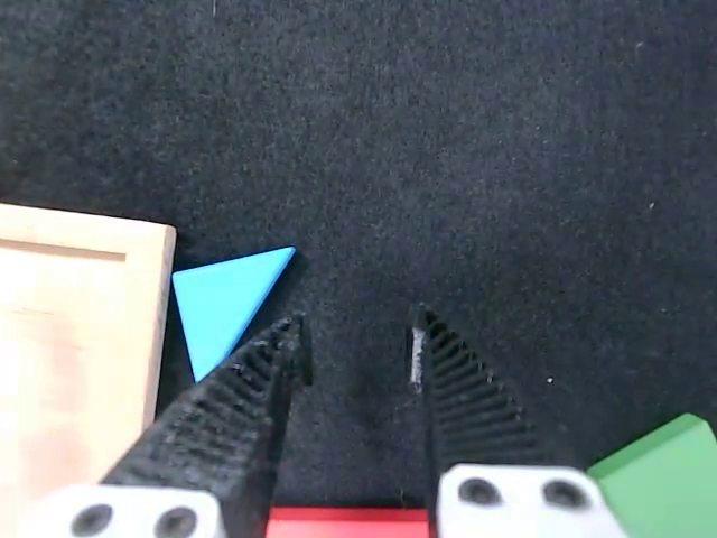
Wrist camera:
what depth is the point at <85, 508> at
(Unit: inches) ~2.9 inches
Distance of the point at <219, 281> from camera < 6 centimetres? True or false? False
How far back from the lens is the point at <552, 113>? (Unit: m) ~0.154 metres
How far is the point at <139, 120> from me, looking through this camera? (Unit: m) ~0.152 metres
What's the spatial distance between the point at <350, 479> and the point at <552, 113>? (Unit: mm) ~125 millimetres
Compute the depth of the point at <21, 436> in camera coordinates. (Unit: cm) ~14.9 centimetres
